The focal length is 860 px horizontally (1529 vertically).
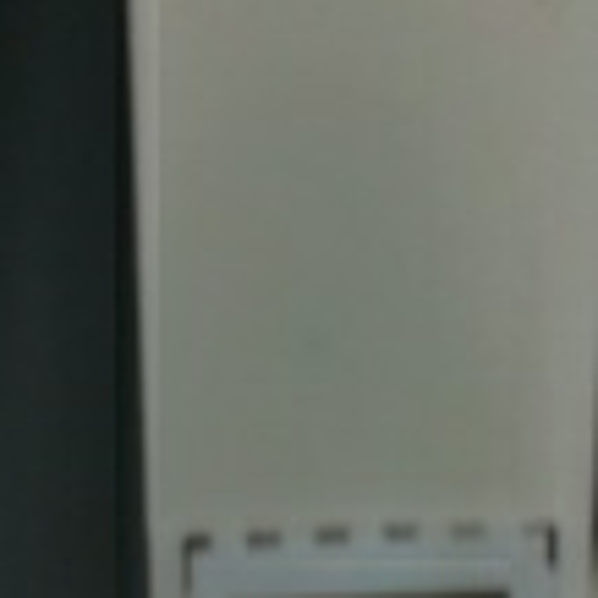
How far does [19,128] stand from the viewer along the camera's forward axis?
5.60 inches

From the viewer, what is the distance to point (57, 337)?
0.488 feet

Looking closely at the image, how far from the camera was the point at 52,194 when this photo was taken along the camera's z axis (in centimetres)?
14.4

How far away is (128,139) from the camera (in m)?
0.143

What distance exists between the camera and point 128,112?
142mm

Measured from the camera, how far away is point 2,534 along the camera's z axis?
0.155 m

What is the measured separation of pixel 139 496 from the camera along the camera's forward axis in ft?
0.509
